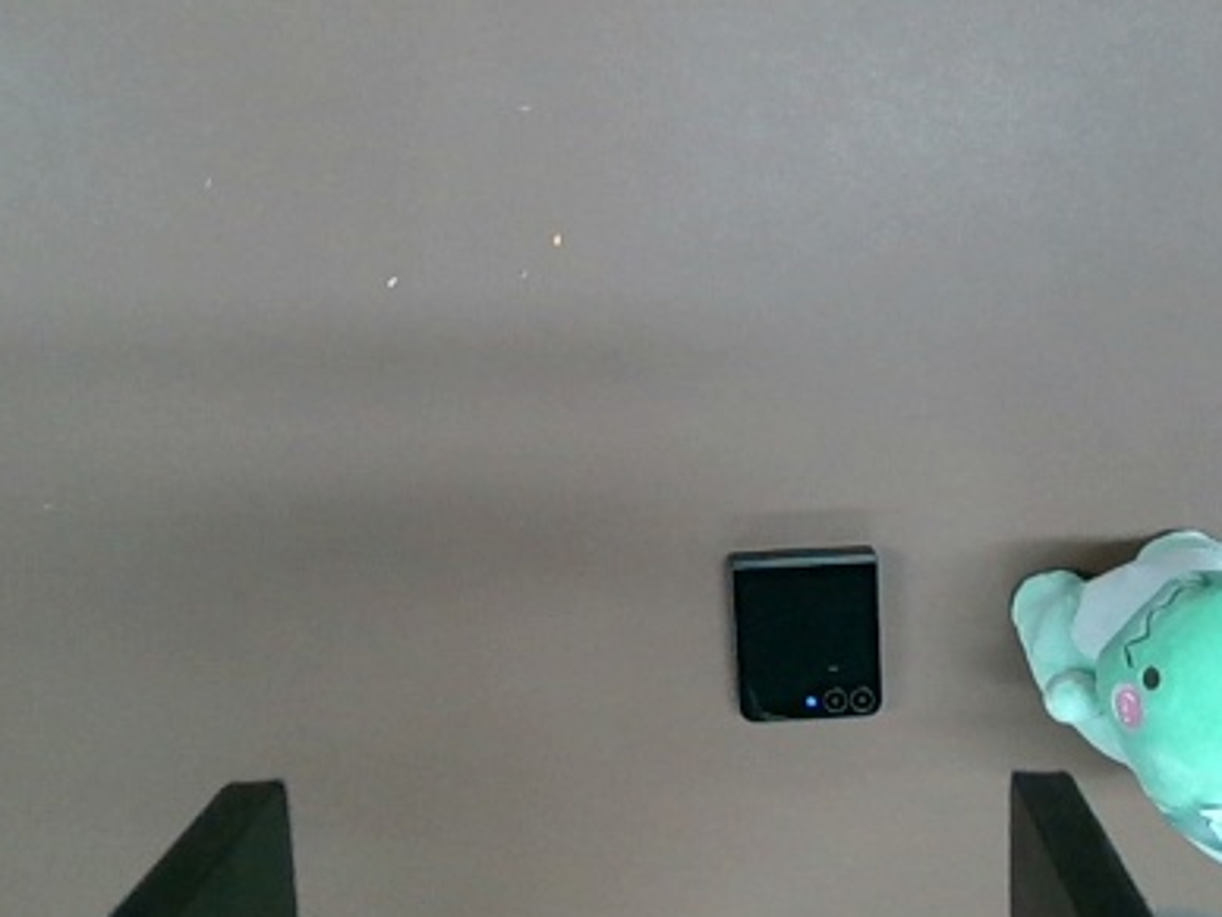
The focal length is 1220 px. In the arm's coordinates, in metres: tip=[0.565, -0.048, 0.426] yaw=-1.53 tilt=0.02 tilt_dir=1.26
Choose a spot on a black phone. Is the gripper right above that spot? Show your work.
Black phone: pixel (807, 631)
Spot straight below the gripper: (716, 381)
Error right in the picture ~ 0.042 m
Error up in the picture ~ -0.122 m
Picture right, in the arm's axes = (cos(yaw), sin(yaw)) = (cos(-1.53), sin(-1.53)) = (0.041, -0.999)
Picture up, in the arm's axes = (-sin(yaw), cos(yaw)) = (0.999, 0.041)
Move = error right * picture right + error up * picture up = 0.042 * (0.041, -0.999) + (-0.122) * (0.999, 0.041) = (-0.120, -0.047) m
Target = tip + move = (0.565, -0.048) + (-0.120, -0.047) = (0.445, -0.095) m
Distance to move = sqrt((-0.120)**2 + (-0.047)**2) = 0.129 m
Lined up (within 0.02 m)? 0.129 >= 0.02, so no
